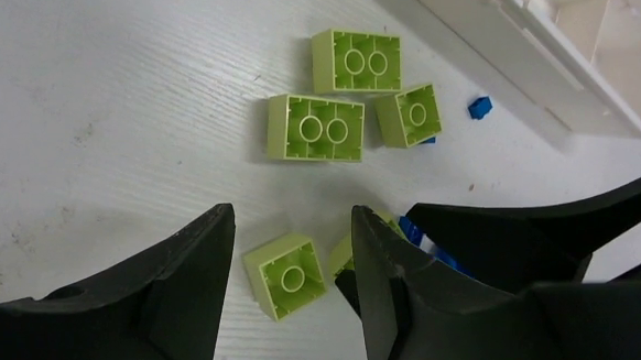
What distance along the pointing axis separates the jaws from the small green brick at (286,274)?
roughly 1.0 centimetres
